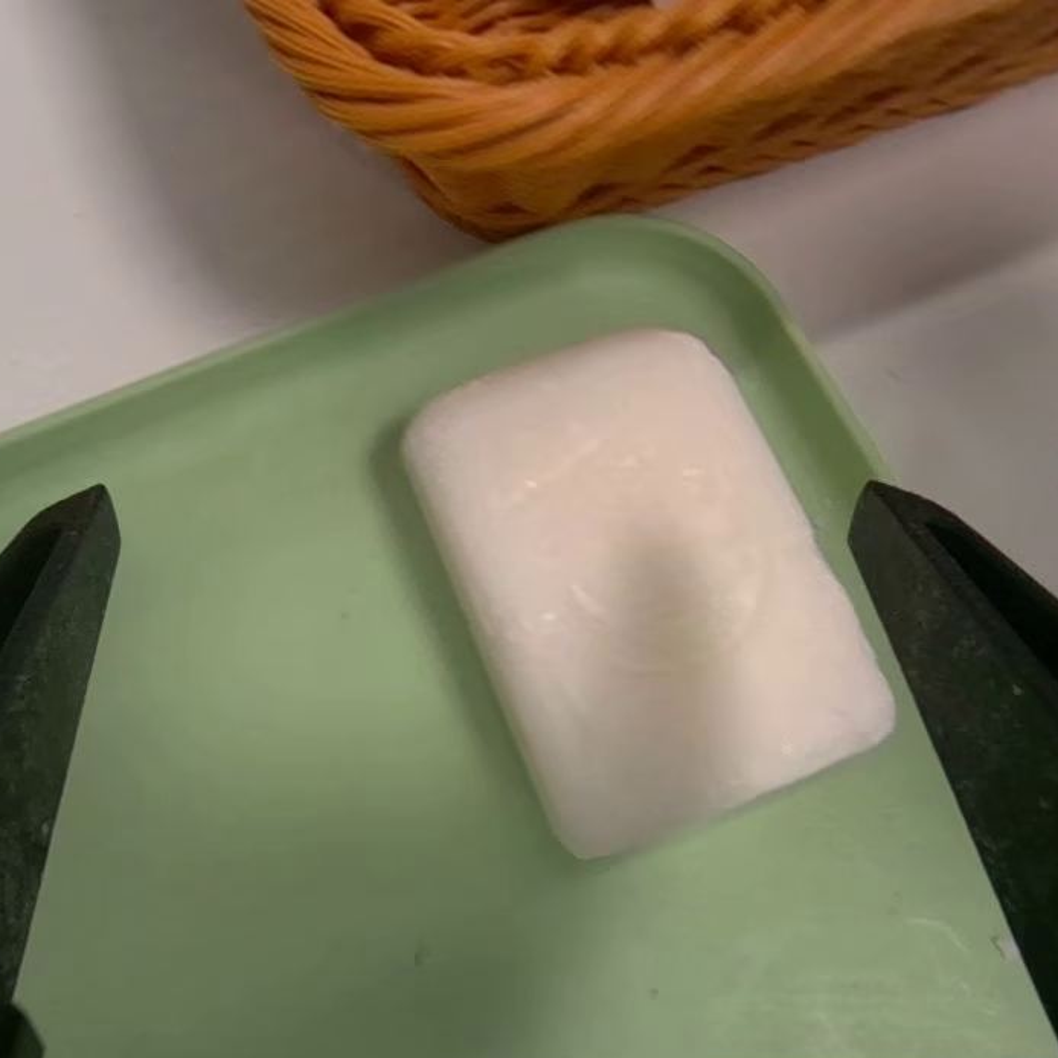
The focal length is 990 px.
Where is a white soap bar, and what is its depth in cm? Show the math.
Position in the image: (644, 586)
Edge pixels: (548, 355), (741, 805)
Apparent size = √((741 - 548)² + (805 - 355)²) = 490 px
Physical size ≈ 8.4 cm
Distance = focal length × physical size / apparent size = 990 × 8.4 / 490 = 17.0 cm
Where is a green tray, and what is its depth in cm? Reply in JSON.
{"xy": [232, 854], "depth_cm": 18.1}
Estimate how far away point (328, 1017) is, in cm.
17.1
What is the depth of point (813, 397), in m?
0.198
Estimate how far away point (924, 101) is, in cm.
21.5
